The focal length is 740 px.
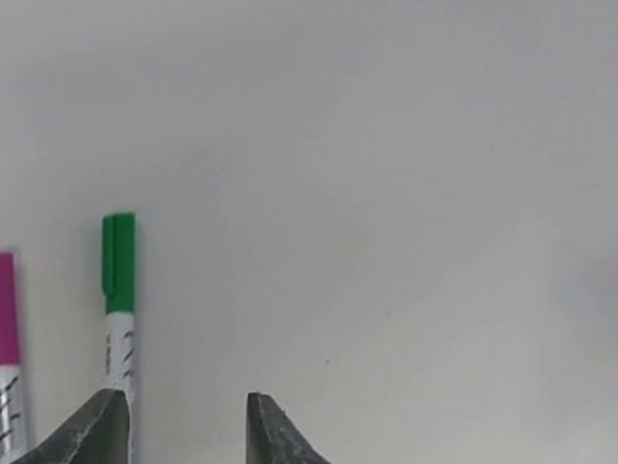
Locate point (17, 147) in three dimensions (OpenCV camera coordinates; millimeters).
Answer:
(-113, -33, 281)

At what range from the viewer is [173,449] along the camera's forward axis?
26.0 cm

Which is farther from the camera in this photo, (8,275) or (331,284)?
(331,284)

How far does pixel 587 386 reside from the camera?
347mm

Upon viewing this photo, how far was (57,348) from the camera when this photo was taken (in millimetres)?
257

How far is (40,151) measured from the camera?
0.284 metres

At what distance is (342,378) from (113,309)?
0.097 metres

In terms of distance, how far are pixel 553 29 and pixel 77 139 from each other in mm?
270

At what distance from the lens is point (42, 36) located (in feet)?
0.999

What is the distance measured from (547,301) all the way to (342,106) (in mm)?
131

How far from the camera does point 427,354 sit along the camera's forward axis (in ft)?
1.048

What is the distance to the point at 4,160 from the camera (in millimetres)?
277

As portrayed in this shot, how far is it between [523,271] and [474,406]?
0.242 feet

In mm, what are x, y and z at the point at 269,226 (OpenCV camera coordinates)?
(-17, -2, 312)

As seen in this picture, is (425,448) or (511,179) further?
(511,179)

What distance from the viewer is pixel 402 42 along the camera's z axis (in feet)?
1.256

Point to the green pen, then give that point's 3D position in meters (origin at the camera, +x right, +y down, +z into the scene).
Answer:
(121, 359), at (-0.070, 0.047, 0.265)

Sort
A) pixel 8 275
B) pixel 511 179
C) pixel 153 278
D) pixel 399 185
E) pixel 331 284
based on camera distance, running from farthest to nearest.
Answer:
pixel 511 179
pixel 399 185
pixel 331 284
pixel 153 278
pixel 8 275
